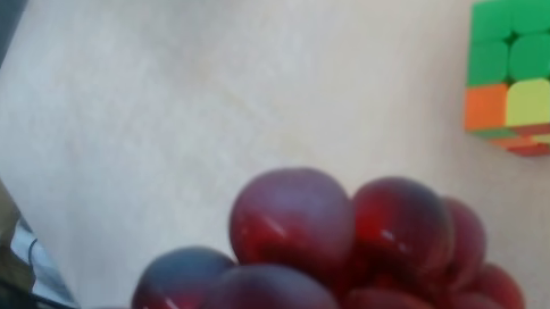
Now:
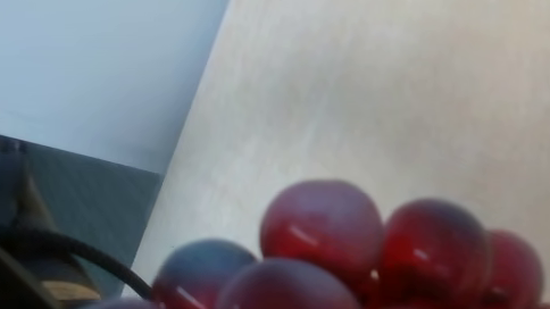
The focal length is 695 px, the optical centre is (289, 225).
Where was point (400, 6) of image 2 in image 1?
out of view
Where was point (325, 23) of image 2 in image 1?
out of view
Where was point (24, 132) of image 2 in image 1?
out of view
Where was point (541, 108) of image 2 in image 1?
out of view
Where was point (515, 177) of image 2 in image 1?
out of view
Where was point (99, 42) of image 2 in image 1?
out of view
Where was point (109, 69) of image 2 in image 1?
out of view
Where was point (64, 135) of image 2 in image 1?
out of view
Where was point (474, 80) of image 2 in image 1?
out of view
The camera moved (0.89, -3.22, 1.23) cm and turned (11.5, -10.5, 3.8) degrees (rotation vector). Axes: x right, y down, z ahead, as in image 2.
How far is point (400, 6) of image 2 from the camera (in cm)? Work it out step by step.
Match in image 1: out of view, so can't triangulate
Depth by eye ≈ 48.4 cm
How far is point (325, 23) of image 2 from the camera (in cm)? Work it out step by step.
Match in image 1: out of view, so can't triangulate
Depth by eye ≈ 56.3 cm
